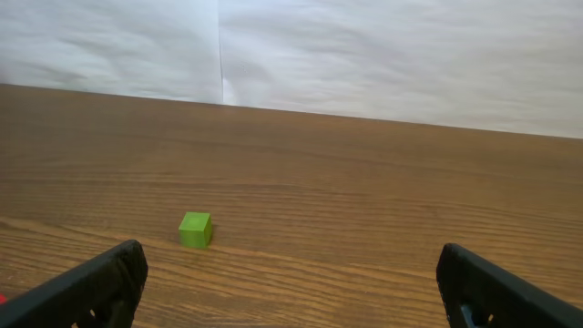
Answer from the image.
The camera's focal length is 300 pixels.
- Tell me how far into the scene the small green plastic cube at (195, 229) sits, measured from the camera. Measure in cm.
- 30.6 cm.
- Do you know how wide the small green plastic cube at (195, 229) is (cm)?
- 3.2 cm.
